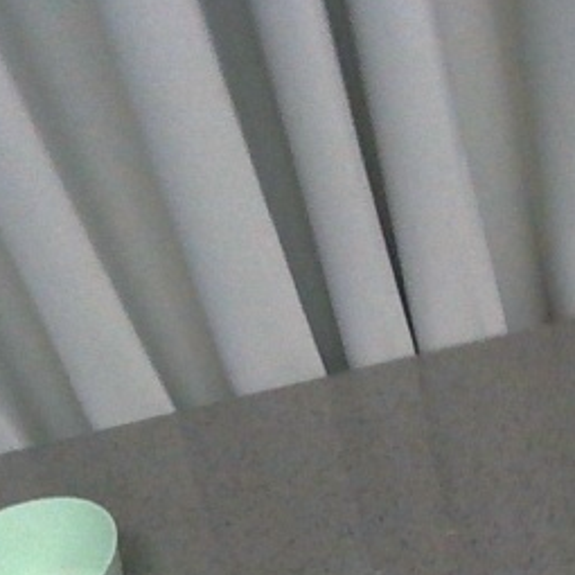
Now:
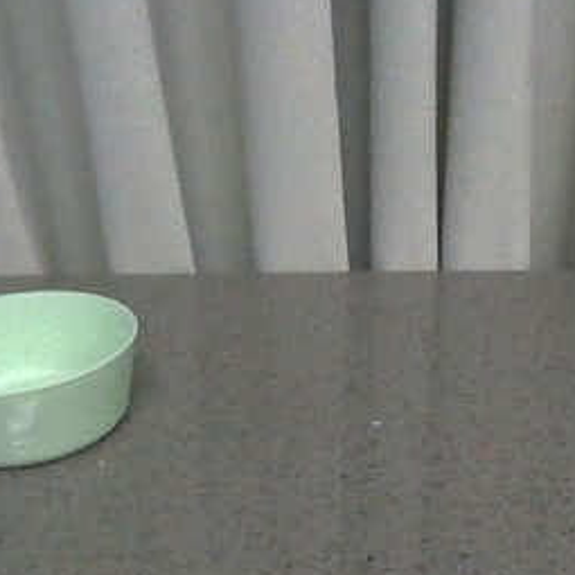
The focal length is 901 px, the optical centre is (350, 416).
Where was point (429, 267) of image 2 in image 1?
[405, 352]
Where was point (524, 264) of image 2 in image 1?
[500, 327]
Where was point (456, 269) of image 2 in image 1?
[432, 348]
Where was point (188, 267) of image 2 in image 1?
[166, 407]
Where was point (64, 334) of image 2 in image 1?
[50, 541]
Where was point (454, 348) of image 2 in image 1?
[443, 456]
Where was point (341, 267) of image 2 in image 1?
[317, 373]
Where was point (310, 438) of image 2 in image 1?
out of view
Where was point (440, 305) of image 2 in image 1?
[423, 402]
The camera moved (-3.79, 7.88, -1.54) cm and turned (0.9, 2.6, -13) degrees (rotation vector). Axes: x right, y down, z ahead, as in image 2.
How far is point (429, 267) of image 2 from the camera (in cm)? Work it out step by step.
Match in image 1: (405, 352)
Lens distortion: small
Without the rotation = (405, 352) rotated by (-0.9, -2.6, 13) degrees = (376, 376)
Parallax in y = 376 - 267 = 109 px
Pixels from centre = 376 - 416 = -40 px
Depth = (focal length * move down - pixels from centre * move ahead) / parallax = (901 * 7.88 - (-40) * (-1.54)) / 109 = (7099.88 - 61.6) / 109 = 7038.28 / 109 = 64.6 cm
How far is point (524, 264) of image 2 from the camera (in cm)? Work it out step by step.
Match in image 1: (500, 327)
Lens distortion: small
Without the rotation = (500, 327) rotated by (-0.9, -2.6, 13) degrees = (473, 373)
Parallax in y = 373 - 264 = 109 px
Pixels from centre = 373 - 416 = -43 px
Depth = (focal length * move down - pixels from centre * move ahead) / parallax = (901 * 7.88 - (-43) * (-1.54)) / 109 = (7099.88 - 66.22) / 109 = 7033.66 / 109 = 64.5 cm
